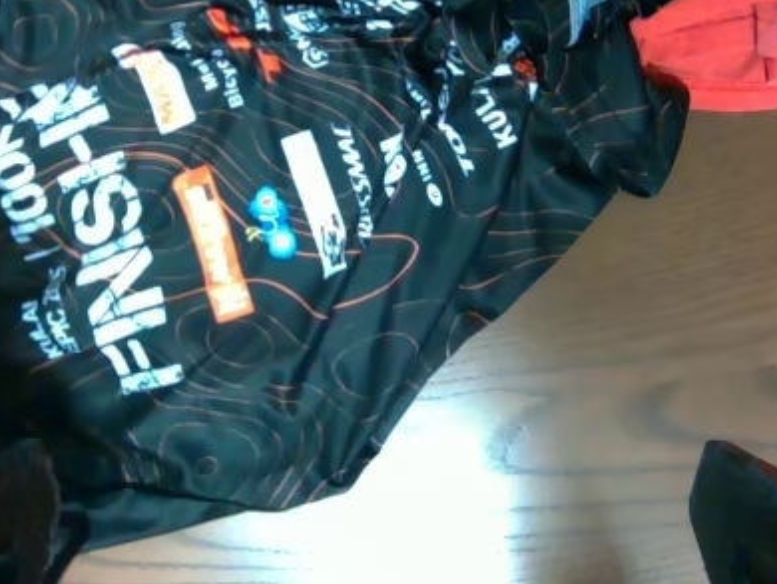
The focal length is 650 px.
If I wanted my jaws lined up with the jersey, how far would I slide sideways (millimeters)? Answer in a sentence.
For the fingers to line up with the jersey, the hand should shift 92 mm to the left.
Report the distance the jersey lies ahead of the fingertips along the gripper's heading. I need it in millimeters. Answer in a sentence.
Moving straight along its axis, the tool tip reaches the level of the jersey after 342 mm.
